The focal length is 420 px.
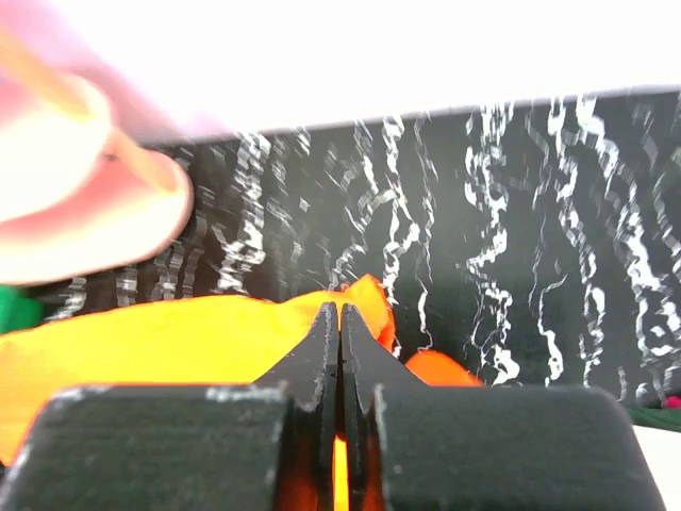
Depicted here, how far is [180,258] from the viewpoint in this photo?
60.2 centimetres

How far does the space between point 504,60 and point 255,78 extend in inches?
12.27

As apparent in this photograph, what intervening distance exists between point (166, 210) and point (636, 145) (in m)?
0.635

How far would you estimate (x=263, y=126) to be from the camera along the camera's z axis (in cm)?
63.0

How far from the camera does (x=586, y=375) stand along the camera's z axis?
44.7 cm

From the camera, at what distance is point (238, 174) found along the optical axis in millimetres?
630

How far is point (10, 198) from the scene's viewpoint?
1.440 feet

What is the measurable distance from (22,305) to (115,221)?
0.171m

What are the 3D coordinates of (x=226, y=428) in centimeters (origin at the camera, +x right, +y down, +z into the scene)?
(-0.9, 1.3, 3.2)

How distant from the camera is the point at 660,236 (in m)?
0.478

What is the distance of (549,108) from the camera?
0.560 metres

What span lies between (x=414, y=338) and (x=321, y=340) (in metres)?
0.409

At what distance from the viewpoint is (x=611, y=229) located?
0.492m

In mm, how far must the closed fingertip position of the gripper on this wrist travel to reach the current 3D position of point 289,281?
412

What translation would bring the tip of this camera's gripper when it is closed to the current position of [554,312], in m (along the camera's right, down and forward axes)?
(0.243, 0.041, 0.326)

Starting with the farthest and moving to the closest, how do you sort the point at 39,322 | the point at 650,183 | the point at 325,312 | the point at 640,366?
the point at 39,322 > the point at 650,183 > the point at 640,366 > the point at 325,312

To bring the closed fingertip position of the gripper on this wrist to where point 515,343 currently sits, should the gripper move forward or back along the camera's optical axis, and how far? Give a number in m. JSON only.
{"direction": "forward", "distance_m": 0.324}

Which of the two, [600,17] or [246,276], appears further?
[246,276]

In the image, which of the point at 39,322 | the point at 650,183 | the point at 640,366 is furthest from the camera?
the point at 39,322

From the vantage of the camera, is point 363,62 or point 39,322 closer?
point 363,62

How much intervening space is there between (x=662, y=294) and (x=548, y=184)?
17.7cm

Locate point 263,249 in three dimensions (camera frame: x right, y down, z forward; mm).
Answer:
(-113, -15, 579)

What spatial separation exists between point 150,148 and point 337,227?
0.358m

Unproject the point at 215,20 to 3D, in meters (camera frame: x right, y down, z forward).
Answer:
(-0.142, -0.263, 0.454)

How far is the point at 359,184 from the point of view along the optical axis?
1.908ft

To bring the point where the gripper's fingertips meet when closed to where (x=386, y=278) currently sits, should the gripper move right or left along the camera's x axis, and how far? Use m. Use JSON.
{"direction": "right", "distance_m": 0.055}
